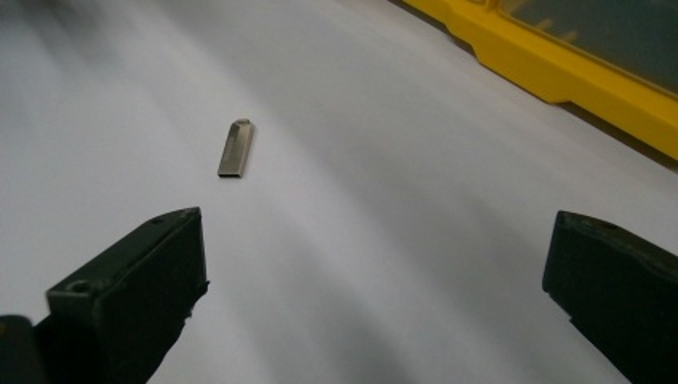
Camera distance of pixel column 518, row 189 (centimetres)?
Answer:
About 16.5 centimetres
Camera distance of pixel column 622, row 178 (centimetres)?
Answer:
About 16.5 centimetres
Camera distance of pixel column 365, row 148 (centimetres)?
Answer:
About 18.7 centimetres
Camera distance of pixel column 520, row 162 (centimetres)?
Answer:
About 17.4 centimetres
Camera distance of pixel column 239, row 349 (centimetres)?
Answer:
About 13.8 centimetres
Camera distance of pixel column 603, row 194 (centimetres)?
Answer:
About 16.0 centimetres
